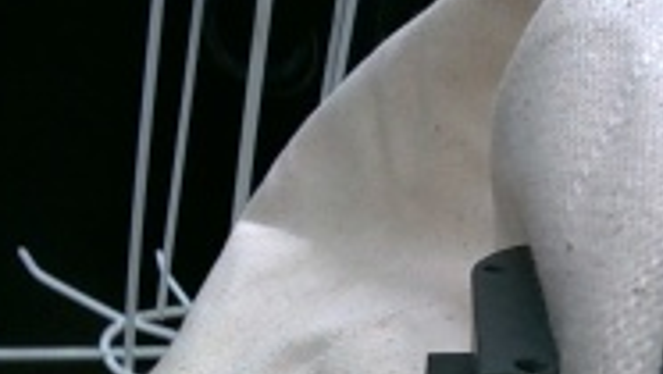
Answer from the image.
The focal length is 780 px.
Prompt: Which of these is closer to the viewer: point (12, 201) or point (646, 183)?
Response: Point (646, 183)

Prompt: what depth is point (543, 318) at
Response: 0.09 meters

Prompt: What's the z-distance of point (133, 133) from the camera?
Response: 1.42 meters

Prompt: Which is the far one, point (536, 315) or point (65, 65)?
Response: Point (65, 65)

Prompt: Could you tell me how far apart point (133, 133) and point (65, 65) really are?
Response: 0.16 meters

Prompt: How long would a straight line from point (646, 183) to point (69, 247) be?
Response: 1.41 meters

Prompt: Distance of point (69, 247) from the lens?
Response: 1.41 meters

